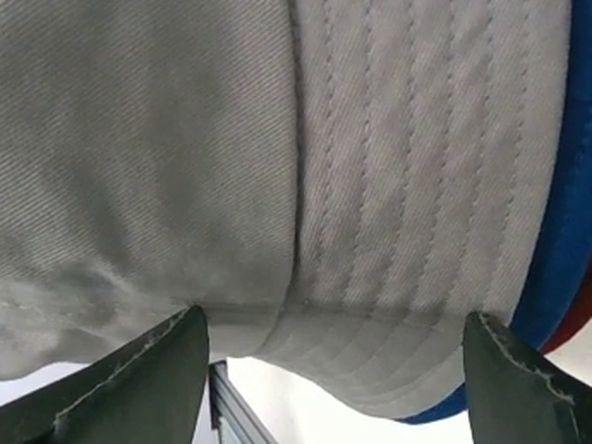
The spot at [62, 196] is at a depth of 118 millimetres.
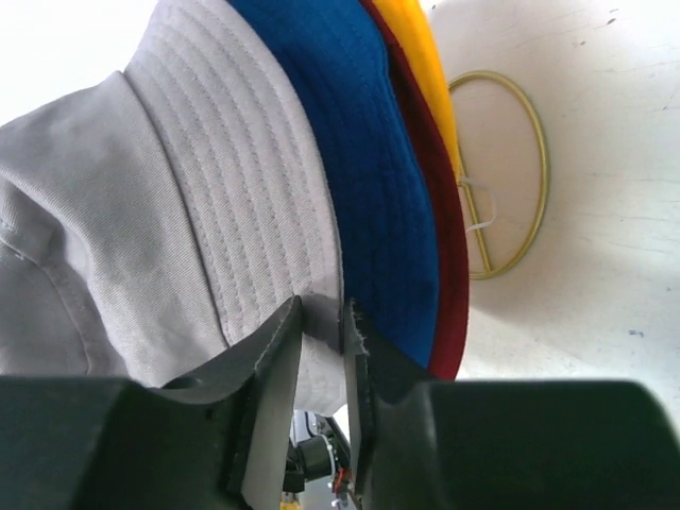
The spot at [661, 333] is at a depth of 186 millimetres.
